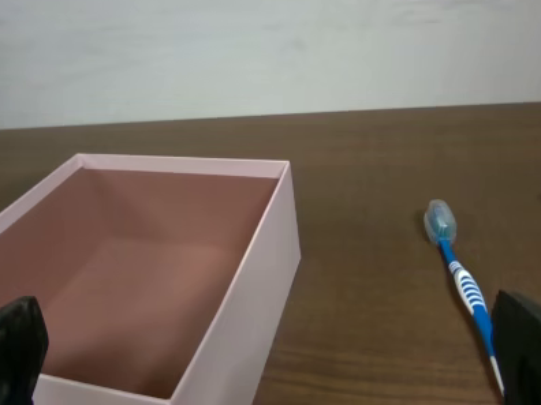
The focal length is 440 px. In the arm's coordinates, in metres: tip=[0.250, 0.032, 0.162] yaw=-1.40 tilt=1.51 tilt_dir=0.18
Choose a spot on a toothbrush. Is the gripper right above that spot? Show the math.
Toothbrush: at (463, 282)
Going straight down, the gripper lands: below the picture
Error right in the picture ≈ 0.122 m
Error up in the picture ≈ 0.162 m
Picture right, in the arm's axes = (cos(yaw), sin(yaw)) = (cos(-1.40), sin(-1.40)) = (0.170, -0.985)
Picture up, in the arm's axes = (-sin(yaw), cos(yaw)) = (0.985, 0.170)
Move = error right · picture right + error up · picture up = 0.122 · (0.170, -0.985) + 0.162 · (0.985, 0.170) = (0.180, -0.093) m
New position = tip + move = (0.250, 0.032) + (0.180, -0.093) = (0.430, -0.061) m
Length of the move = √(0.180² + (-0.093)²) = 0.203 m
Lined up (within 0.02 m)? 0.203 ≥ 0.02, so no
